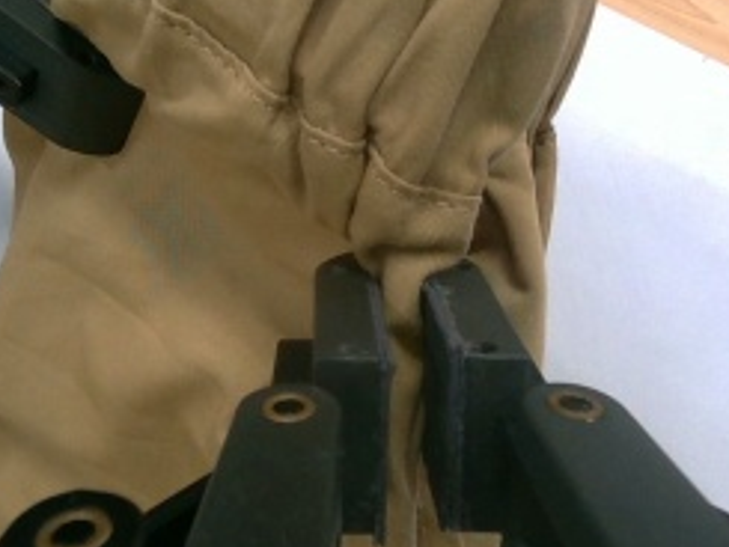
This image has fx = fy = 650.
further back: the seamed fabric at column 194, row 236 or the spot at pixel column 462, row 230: seamed fabric at column 194, row 236
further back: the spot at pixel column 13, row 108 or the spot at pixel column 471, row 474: spot at pixel column 13, row 108
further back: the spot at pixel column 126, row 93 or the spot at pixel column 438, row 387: spot at pixel column 126, row 93
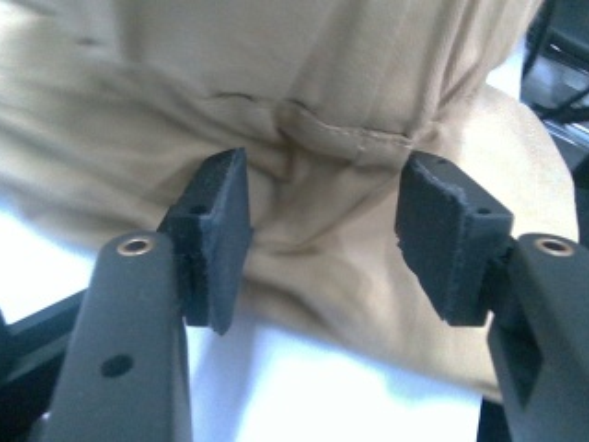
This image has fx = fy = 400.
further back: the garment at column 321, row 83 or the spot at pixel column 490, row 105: spot at pixel column 490, row 105
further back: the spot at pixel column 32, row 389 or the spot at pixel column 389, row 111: spot at pixel column 389, row 111
